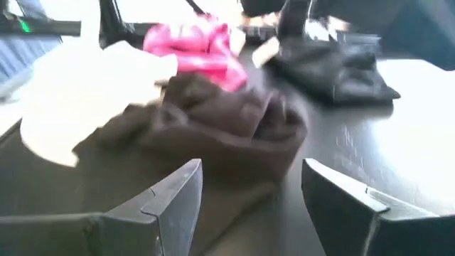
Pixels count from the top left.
From the viewpoint of the camera, is the magenta towel near x=195, y=44 to the right or left of the cream towel near x=79, y=93?
Answer: right
the spot where the cream towel near x=79, y=93 is: what camera-relative move (left/right, up/down, forward/back) gets the dark towel near x=227, y=128 there? Give it in inches. Use signs: + is left and up and forward.
Answer: +6.9, +1.6, +2.4
When the dark towel near x=227, y=128 is moved over to the magenta towel near x=195, y=44, does it end up farther from the camera or closer to it?
Answer: farther
For the magenta towel near x=195, y=44 to reach the dark towel near x=227, y=128, which vertical direction in the image does it need to move?
Answer: down
